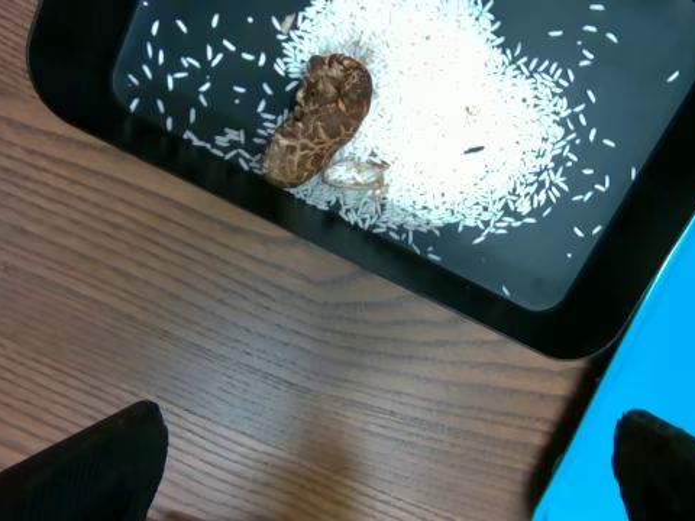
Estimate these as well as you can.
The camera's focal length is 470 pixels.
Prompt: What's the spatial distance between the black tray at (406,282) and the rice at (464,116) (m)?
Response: 0.084 meters

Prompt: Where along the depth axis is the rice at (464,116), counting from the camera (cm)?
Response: 22.5 centimeters

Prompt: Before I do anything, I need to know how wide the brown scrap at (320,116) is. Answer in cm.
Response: 2.7 centimeters

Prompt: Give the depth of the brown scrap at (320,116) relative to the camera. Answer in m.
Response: 0.199 meters

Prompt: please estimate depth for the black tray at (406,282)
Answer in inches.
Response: 8.7 inches

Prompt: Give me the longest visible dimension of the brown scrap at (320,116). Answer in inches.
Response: 2.4 inches

